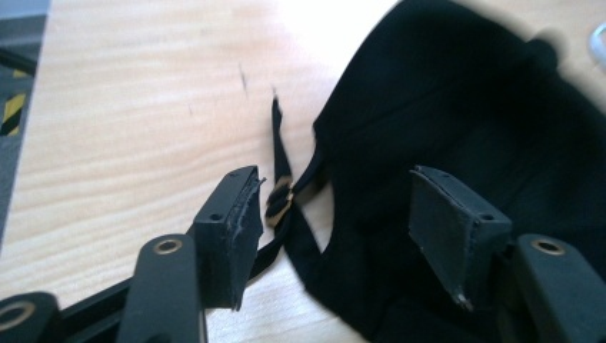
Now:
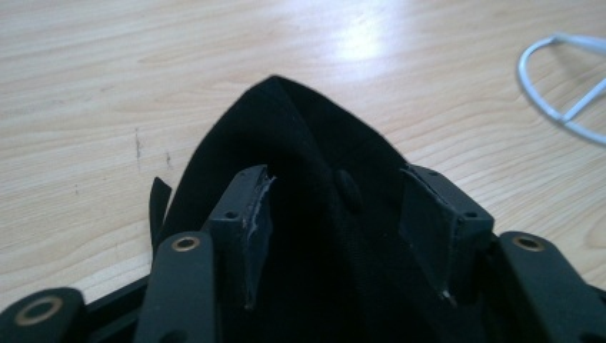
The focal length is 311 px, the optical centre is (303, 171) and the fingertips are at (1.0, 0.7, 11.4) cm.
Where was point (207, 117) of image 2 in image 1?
[306, 59]
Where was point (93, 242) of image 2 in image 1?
[213, 152]
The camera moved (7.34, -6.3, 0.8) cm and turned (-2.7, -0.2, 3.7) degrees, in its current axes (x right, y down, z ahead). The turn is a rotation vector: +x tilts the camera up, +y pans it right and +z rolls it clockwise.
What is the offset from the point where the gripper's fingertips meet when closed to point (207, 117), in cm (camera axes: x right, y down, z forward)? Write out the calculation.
Match in image 1: (306, 59)
Lens distortion: small
Without the rotation = (306, 59) rotated by (2.7, 0.2, -3.7) degrees = (299, 42)
Disparity in x = 299 - 207 = 92 px
Pixels from centre = 299 - 303 = -4 px
Depth = (focal length * move right - pixels from centre * move ahead) / disparity = (311 * 7.34 - (-4) * 0.8) / 92 = (2282.74 - (-3.2)) / 92 = 2285.94 / 92 = 24.8 cm
Right of the camera = (x - centre x) * depth / focal length = (207 - 303) * 24.8 / 311 = -7.7 cm
Down from the camera = (y - centre y) * depth / focal length = (117 - 171) * 24.8 / 311 = -4.3 cm
Offset = (right, down, depth) - fingertips = (-7.7, -4.3, 24.8) - (1.0, 0.7, 11.4) = (-8.7, -5.0, 13.4) cm
Is that point where the fingertips would close? no
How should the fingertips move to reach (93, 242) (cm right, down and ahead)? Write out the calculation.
Match in image 1: (213, 152)
Lens distortion: small
Without the rotation = (213, 152) rotated by (2.7, 0.2, -3.7) degrees = (212, 143)
Disparity in x = 212 - 93 = 119 px
Pixels from centre = 212 - 303 = -91 px
Depth = (focal length * move right - pixels from centre * move ahead) / disparity = (311 * 7.34 - (-91) * 0.8) / 119 = (2282.74 - (-72.8)) / 119 = 2355.54 / 119 = 19.8 cm
Right of the camera = (x - centre x) * depth / focal length = (93 - 303) * 19.8 / 311 = -13.4 cm
Down from the camera = (y - centre y) * depth / focal length = (242 - 171) * 19.8 / 311 = 4.5 cm
Offset = (right, down, depth) - fingertips = (-13.4, 4.5, 19.8) - (1.0, 0.7, 11.4) = (-14.4, 3.8, 8.4) cm
Is that point where the fingertips would close? no
